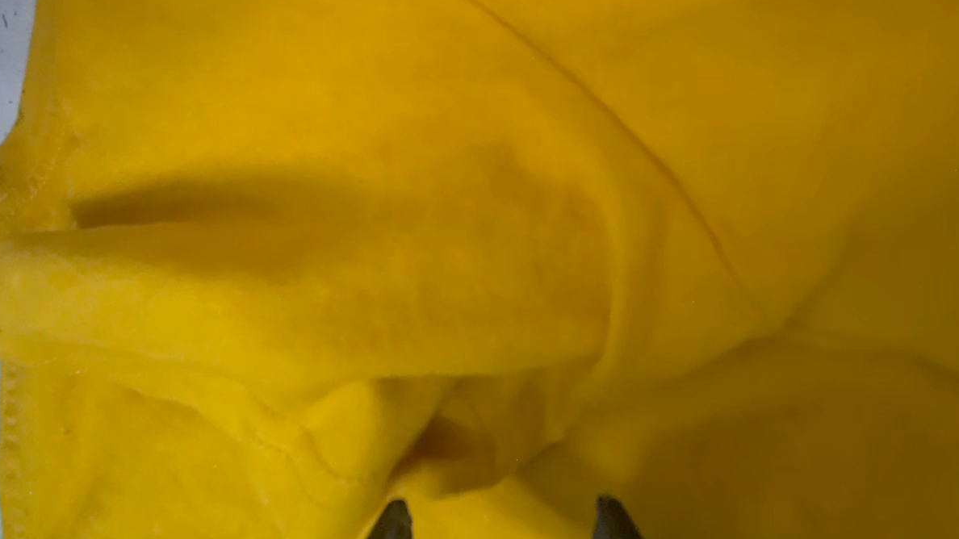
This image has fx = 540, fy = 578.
tool tip to the yellow t-shirt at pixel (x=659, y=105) along axis	0.022 m.
the yellow t-shirt offset left or right of the jaws	Right 0.026 m.
